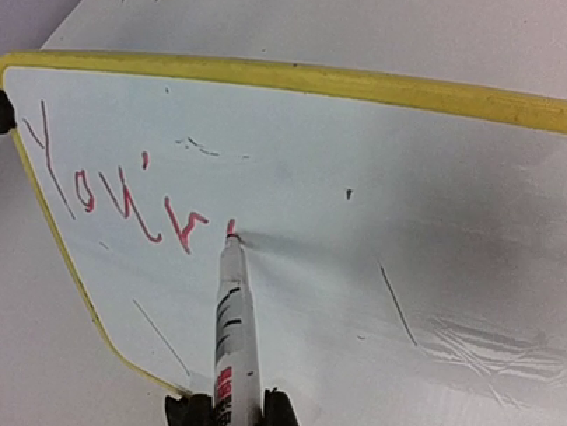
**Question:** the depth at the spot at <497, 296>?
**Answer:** 125 mm

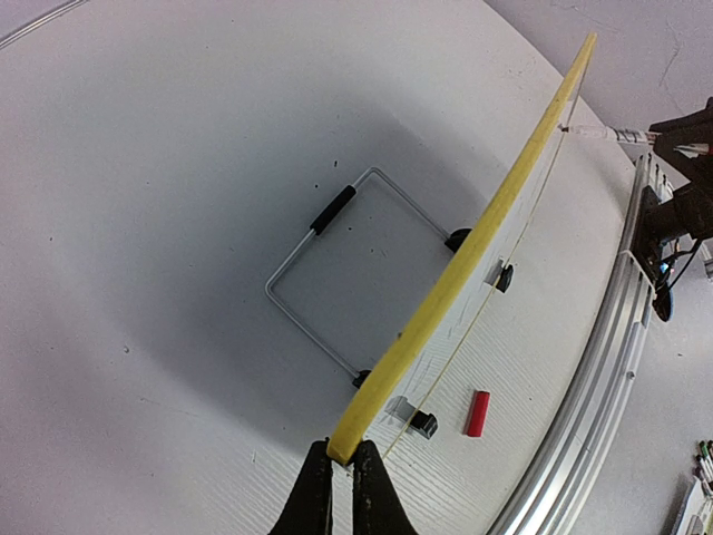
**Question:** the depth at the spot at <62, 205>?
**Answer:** 243 mm

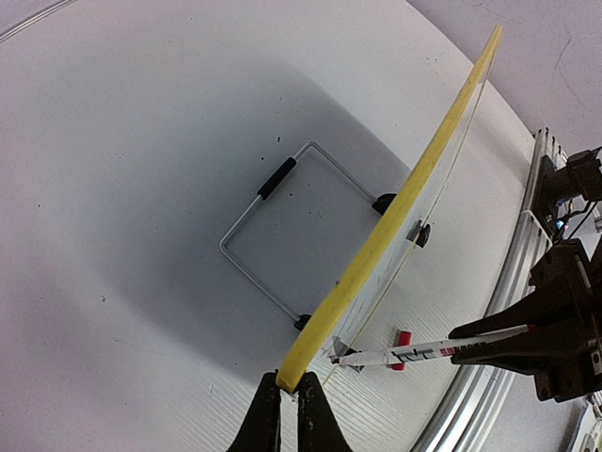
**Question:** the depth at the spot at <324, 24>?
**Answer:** 439 mm

